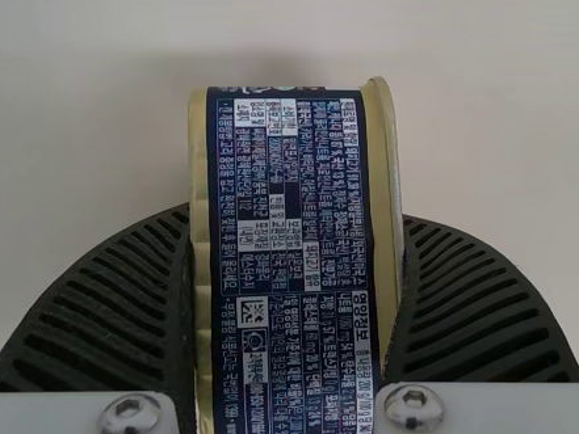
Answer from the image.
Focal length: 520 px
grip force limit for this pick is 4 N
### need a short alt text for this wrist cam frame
Gripper around a can with Korean label

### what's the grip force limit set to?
4 N

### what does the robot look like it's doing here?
It seems to be grasping a can lying on its side.

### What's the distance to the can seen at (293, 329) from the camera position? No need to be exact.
Approx. 110 mm.

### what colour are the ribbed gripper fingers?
black

